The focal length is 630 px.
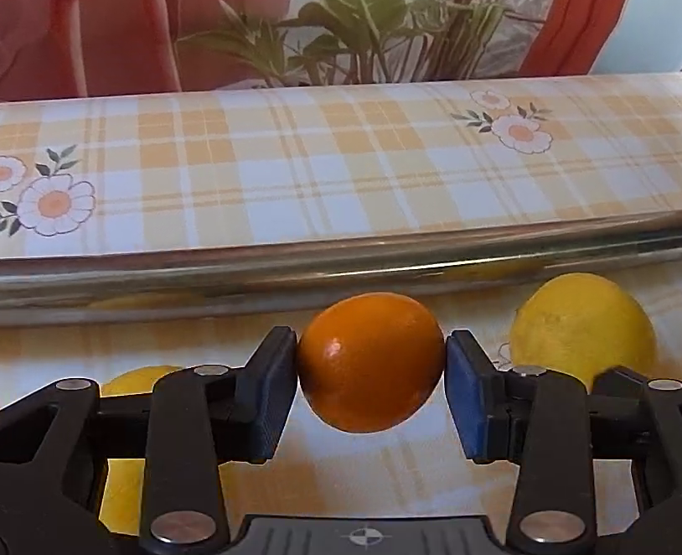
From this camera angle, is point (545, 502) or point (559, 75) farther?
point (559, 75)

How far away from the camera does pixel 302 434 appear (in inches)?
9.03

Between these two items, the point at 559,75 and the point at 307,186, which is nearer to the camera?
the point at 307,186

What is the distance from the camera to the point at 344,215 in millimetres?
302

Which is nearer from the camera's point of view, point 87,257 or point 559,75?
point 87,257

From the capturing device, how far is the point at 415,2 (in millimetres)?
605

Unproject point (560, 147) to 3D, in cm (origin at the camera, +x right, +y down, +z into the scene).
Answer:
(13.5, -7.8, 36.4)

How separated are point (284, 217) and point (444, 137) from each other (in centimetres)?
11.6

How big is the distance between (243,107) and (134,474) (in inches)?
9.49

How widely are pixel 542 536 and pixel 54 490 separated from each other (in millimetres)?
57

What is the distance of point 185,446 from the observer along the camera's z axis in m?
0.08

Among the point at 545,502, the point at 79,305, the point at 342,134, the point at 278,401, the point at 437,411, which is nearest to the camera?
the point at 545,502

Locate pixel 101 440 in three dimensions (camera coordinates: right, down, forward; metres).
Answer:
(-0.038, 0.027, 0.093)

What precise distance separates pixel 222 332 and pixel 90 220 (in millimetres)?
86

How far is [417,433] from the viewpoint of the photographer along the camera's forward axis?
0.24 meters

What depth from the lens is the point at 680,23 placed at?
809 mm

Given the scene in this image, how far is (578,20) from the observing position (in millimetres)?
635

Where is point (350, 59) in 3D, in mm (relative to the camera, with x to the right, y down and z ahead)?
(10, -237, 656)

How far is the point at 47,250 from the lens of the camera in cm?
26.0

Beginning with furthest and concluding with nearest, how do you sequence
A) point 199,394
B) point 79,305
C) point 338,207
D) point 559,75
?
point 559,75 → point 338,207 → point 79,305 → point 199,394

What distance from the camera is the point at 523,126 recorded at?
374mm

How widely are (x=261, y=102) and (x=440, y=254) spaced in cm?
16.0
